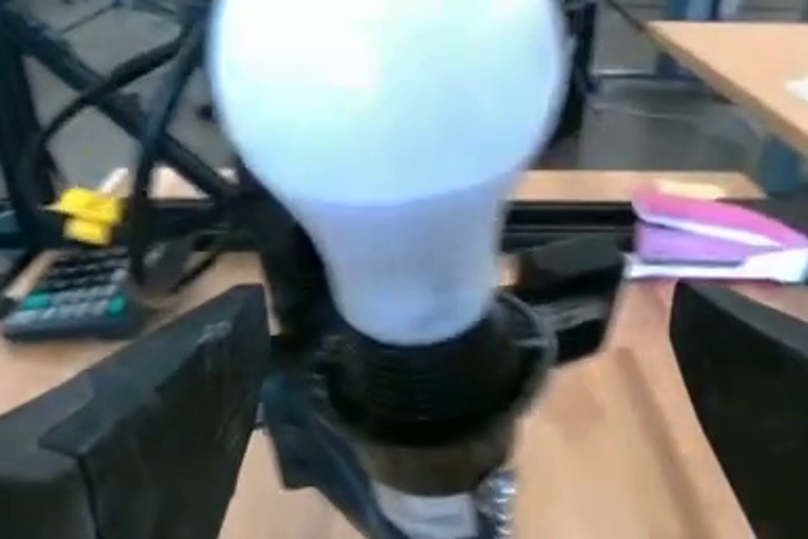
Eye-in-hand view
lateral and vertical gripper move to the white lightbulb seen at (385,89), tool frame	1.5 cm left, 3.2 cm up.
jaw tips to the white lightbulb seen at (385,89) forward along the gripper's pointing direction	1.8 cm.
